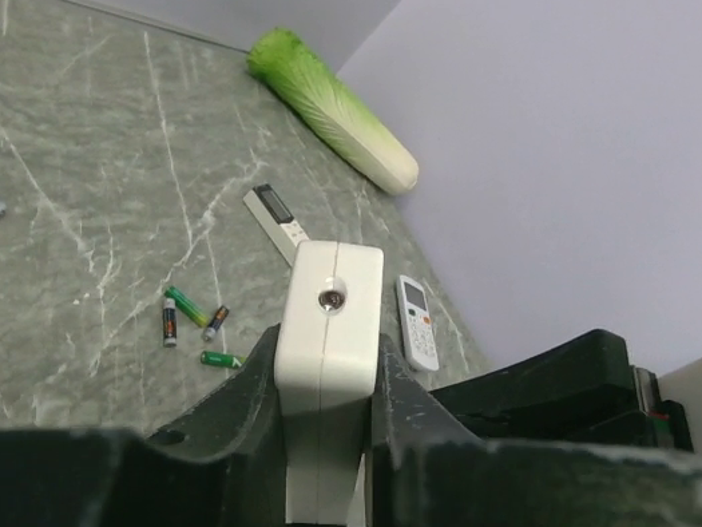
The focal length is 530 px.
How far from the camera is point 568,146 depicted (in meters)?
0.718

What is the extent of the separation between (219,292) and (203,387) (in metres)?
0.101

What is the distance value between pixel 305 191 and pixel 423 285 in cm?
22.0

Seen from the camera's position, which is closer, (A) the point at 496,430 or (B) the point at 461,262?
(A) the point at 496,430

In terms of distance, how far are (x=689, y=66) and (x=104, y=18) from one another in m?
0.693

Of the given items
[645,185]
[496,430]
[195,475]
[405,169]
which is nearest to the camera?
[195,475]

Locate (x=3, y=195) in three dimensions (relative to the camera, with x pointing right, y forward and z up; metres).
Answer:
(-0.268, 0.405, 0.052)

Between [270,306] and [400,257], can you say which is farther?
[400,257]

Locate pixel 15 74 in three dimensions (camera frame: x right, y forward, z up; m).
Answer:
(-0.304, 0.477, 0.171)

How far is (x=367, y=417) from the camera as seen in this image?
0.356 ft

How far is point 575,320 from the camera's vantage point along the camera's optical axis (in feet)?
2.411

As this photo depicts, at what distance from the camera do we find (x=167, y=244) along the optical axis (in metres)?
0.489

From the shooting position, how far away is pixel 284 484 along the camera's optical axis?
0.396ft

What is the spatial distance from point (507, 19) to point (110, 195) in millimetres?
594

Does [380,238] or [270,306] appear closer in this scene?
[270,306]

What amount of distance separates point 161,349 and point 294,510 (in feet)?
1.025

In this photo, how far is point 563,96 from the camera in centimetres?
71.6

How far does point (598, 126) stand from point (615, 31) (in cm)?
11.8

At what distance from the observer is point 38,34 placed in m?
0.523

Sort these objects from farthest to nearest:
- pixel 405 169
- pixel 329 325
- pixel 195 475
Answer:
1. pixel 405 169
2. pixel 329 325
3. pixel 195 475

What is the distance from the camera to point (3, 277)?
0.371 metres

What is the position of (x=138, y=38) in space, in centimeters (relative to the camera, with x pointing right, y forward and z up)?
(-25.3, 62.9, 26.8)

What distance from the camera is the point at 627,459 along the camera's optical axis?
0.034 m
